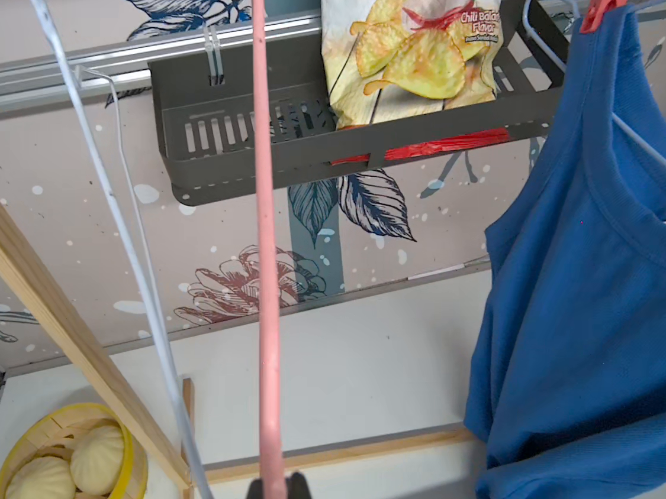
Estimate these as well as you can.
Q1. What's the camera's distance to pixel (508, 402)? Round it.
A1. approx. 44 cm

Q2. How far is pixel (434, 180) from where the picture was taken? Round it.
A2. approx. 70 cm

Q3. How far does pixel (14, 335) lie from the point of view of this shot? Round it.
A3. approx. 57 cm

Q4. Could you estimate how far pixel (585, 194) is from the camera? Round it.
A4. approx. 35 cm

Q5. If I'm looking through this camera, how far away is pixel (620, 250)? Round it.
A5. approx. 33 cm

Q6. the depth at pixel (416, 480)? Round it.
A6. approx. 51 cm

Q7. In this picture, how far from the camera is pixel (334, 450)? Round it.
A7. approx. 51 cm

